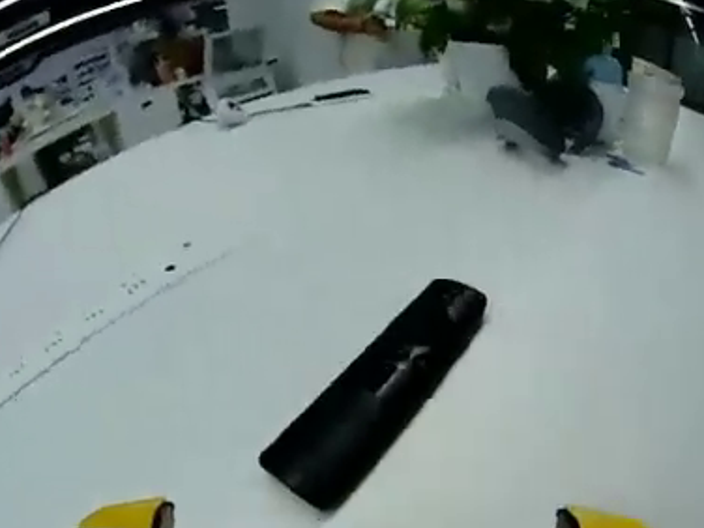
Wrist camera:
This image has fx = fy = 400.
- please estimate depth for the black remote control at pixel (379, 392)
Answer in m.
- 0.182 m
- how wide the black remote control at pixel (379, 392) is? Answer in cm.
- 4.0 cm
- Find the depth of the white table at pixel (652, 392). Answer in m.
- 0.179 m
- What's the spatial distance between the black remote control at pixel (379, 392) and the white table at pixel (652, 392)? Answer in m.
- 0.156 m
